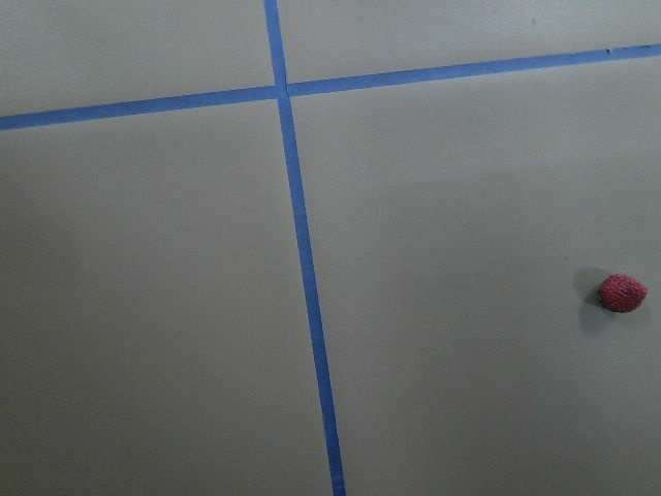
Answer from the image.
Q1. Where along the depth axis is pixel 404,241, counting from the camera (meters)?
A1. 0.378 m

Q2. Compute the depth of pixel 248,431 in camera coordinates. Give it in meters.
A2. 0.369 m

Q3. Work out how far pixel 489,333 is from the camera's viewpoint. Give it in meters.
A3. 0.384 m

